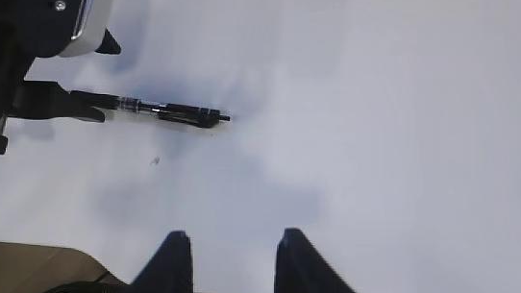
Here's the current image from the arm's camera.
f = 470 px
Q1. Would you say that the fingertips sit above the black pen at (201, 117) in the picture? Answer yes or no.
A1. no

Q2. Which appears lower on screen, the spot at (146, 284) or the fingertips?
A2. the spot at (146, 284)

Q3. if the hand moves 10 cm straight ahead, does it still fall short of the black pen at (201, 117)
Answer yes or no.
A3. yes

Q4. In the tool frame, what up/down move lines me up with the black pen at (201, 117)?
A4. down: 6.2 cm

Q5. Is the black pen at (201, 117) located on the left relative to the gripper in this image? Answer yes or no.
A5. yes

